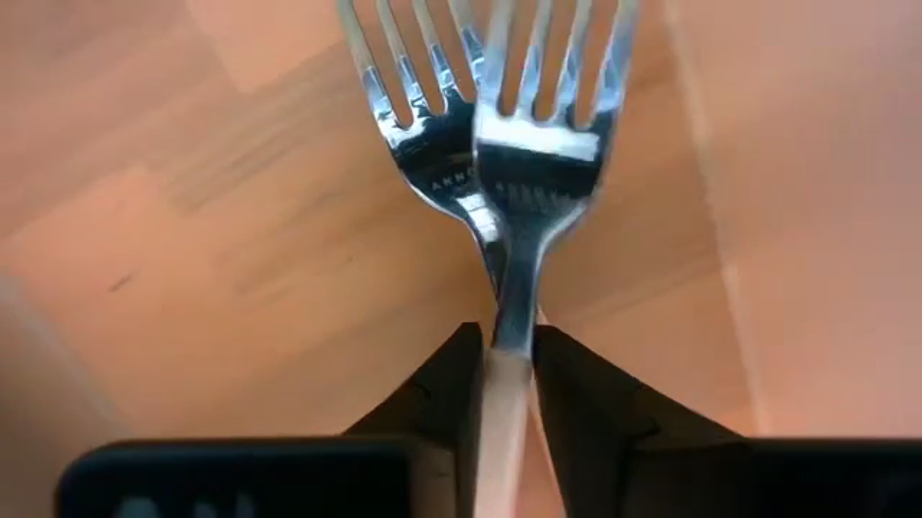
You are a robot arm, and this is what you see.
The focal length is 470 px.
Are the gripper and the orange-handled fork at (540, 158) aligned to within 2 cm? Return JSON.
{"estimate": false}
